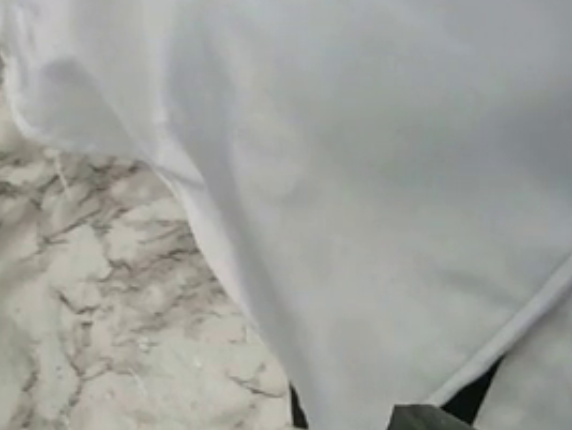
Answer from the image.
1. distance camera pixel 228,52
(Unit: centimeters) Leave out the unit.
25.4
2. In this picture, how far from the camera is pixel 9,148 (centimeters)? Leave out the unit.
42.8
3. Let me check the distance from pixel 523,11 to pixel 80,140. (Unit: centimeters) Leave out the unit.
19.2
